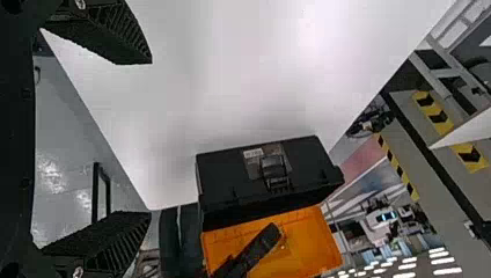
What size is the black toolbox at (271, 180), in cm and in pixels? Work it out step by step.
Physical size ≈ 34.2 cm
Endpoints: (199, 193), (339, 169)
Apparent size = √((339 − 199)² + (193 − 169)²) = 142 px
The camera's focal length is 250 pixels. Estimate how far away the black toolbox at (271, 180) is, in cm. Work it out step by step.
Depth = focal length × physical size ÷ apparent size = 250 × 34.2 ÷ 142 = 60.2 cm
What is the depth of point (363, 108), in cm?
63.2
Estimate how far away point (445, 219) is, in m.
2.158
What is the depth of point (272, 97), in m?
0.493
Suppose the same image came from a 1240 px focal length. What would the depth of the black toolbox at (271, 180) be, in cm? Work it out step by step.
Depth = focal length × physical size ÷ apparent size = 1240 × 34.2 ÷ 142 = 298.6 cm
